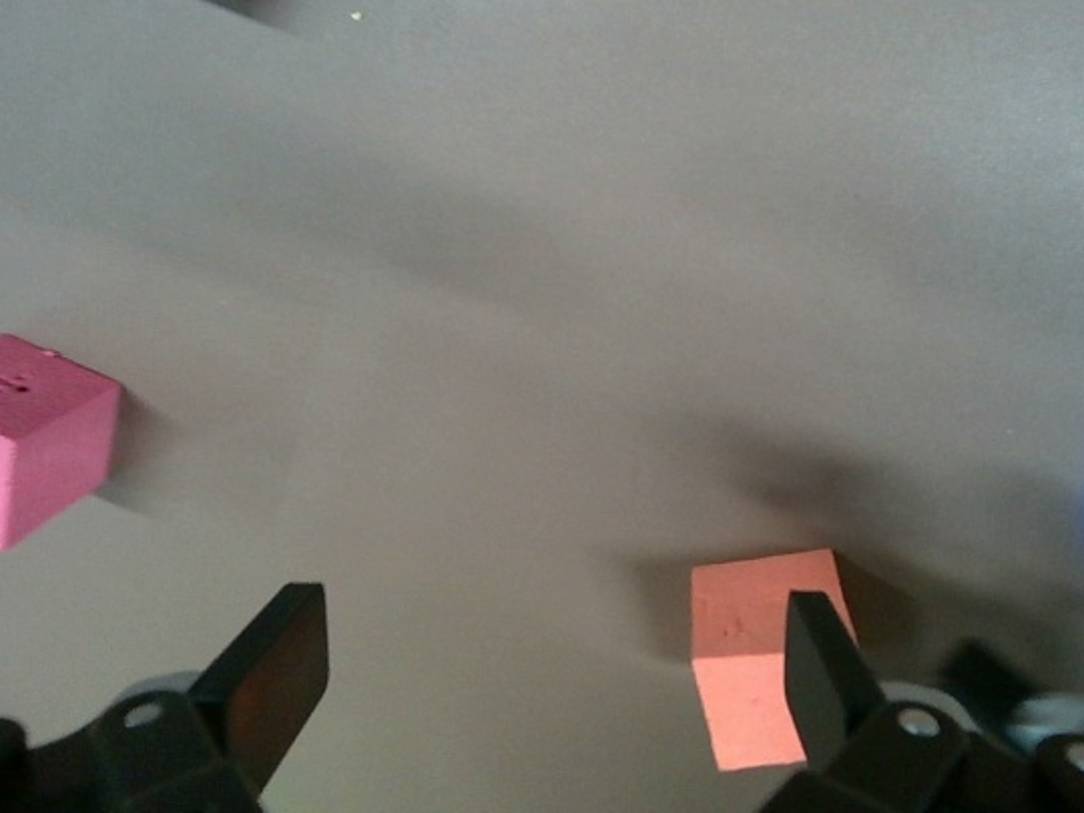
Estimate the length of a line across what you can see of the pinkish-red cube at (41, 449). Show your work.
Actual span ~ 8.0 cm
Endpoints: (41, 348), (41, 524)
Apparent span = 524 - 348 = 176 px
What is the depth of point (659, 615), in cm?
36.5
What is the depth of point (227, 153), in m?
0.315
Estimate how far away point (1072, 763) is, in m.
0.096
